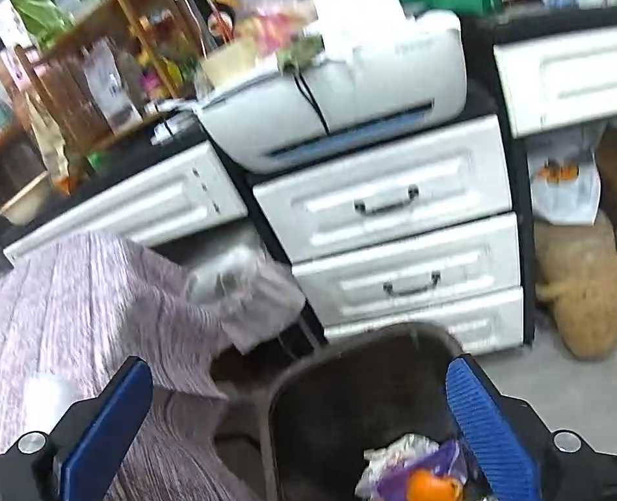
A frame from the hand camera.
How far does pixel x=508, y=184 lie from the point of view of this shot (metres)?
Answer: 0.603
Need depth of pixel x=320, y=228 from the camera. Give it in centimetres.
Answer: 70.9
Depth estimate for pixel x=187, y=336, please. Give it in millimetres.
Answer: 380
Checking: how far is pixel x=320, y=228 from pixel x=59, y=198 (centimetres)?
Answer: 60.6
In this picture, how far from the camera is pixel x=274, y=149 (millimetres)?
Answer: 606
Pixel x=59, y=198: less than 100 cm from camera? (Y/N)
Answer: Y
